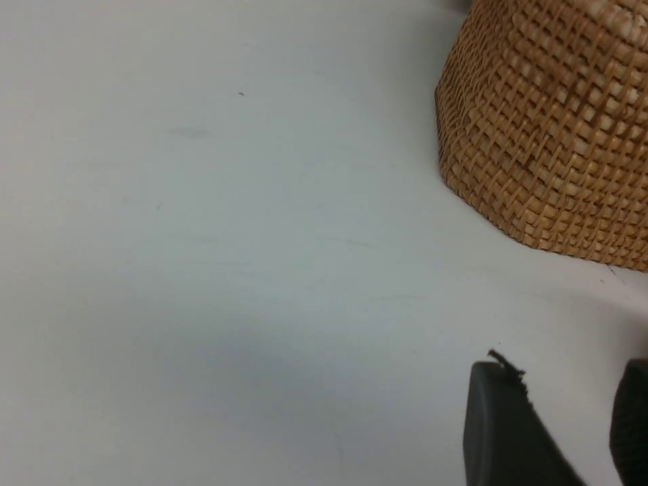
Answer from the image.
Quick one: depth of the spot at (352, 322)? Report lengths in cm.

25.1

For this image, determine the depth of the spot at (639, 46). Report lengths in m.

0.244

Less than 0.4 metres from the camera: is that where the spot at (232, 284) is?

Yes

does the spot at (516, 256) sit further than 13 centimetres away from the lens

Yes

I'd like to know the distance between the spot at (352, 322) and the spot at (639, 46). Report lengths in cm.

15.9

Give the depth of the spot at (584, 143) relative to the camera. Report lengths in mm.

274

